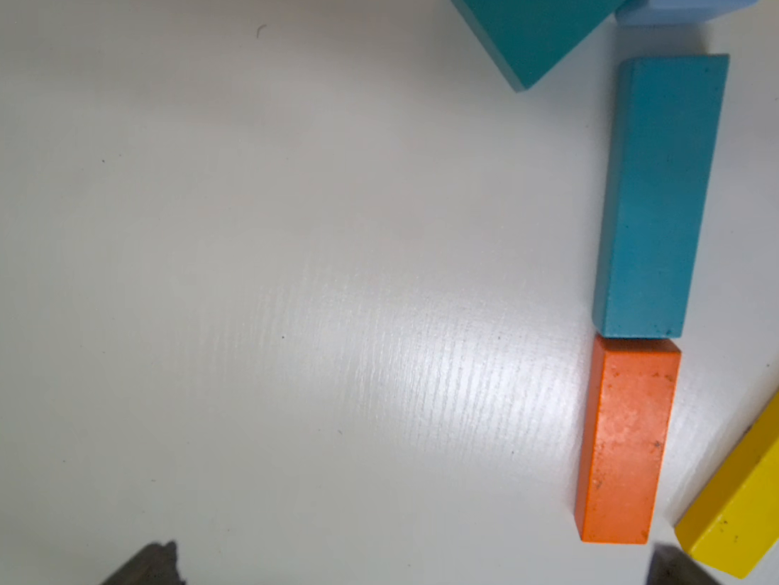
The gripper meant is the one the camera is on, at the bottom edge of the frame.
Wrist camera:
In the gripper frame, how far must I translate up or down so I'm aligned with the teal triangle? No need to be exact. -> Up 4 inches.
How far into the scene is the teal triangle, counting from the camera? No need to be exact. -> 5 inches.
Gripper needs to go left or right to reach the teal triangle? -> Right.
